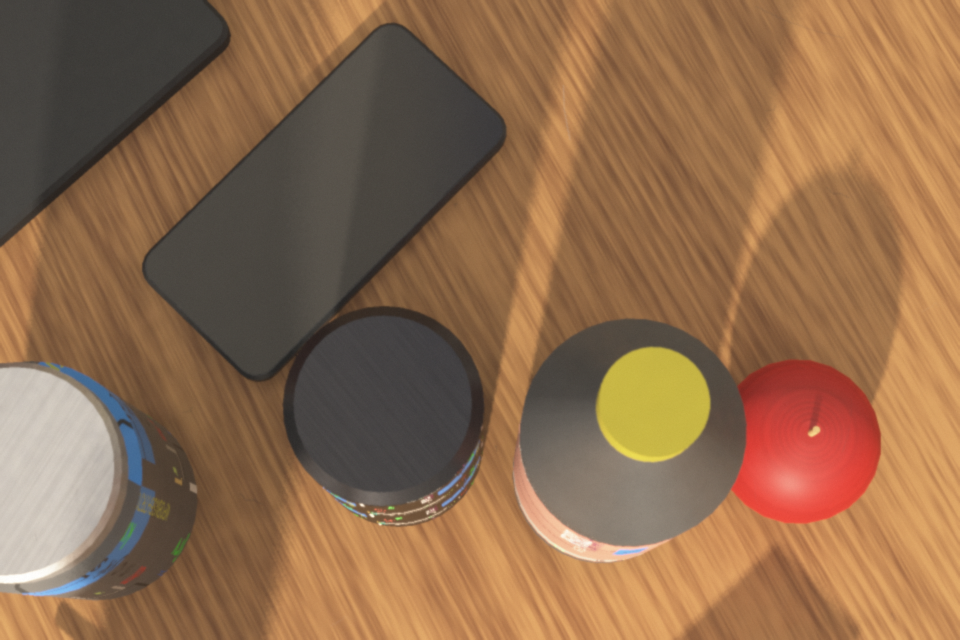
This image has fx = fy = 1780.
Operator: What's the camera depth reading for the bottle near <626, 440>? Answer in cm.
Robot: 47.9 cm
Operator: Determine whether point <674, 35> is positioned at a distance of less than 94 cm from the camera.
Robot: Yes
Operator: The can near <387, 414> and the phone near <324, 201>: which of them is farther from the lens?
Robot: The phone
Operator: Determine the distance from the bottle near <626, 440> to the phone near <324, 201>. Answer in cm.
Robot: 26.2 cm
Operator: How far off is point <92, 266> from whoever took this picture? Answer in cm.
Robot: 71.1 cm
